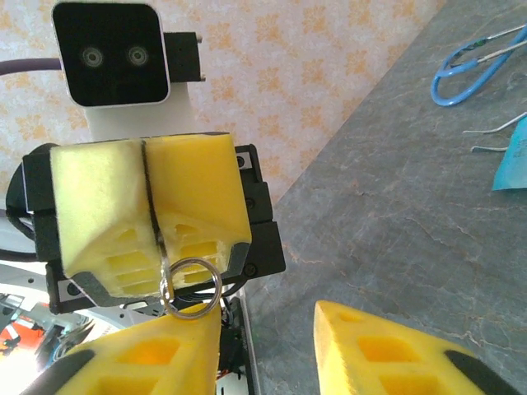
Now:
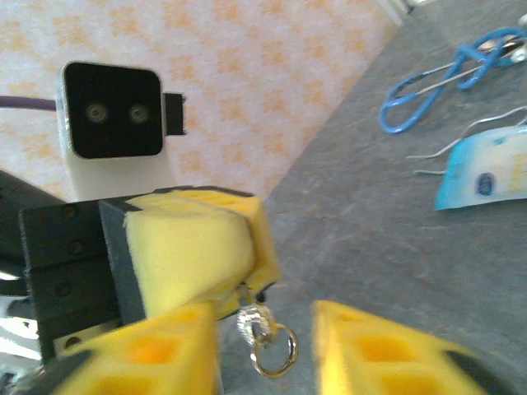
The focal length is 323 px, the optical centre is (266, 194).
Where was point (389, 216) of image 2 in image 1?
[437, 194]
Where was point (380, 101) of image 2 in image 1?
[432, 71]
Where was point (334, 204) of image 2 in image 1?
[376, 181]
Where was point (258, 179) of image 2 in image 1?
[294, 153]
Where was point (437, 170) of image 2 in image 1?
[497, 147]
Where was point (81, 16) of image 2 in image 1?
out of view
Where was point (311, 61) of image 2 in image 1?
[355, 28]
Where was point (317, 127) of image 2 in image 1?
[358, 100]
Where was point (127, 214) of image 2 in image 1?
moved
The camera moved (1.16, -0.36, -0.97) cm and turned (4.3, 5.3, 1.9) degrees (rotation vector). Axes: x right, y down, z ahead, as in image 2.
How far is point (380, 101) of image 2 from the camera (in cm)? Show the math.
Same point in image 1: (432, 71)
Lens distortion: small
Without the rotation = (432, 71) rotated by (-4.3, -5.3, -1.9) degrees = (389, 98)
Parallax in x = 389 - 380 = 9 px, too small to triangulate
Estimated depth ≈ 53.6 cm
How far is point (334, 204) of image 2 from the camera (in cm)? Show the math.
Same point in image 1: (376, 181)
Lens distortion: small
Without the rotation = (376, 181) rotated by (-4.3, -5.3, -1.9) degrees = (343, 202)
Parallax in x = 343 - 334 = 9 px, too small to triangulate
Estimated depth ≈ 47.9 cm
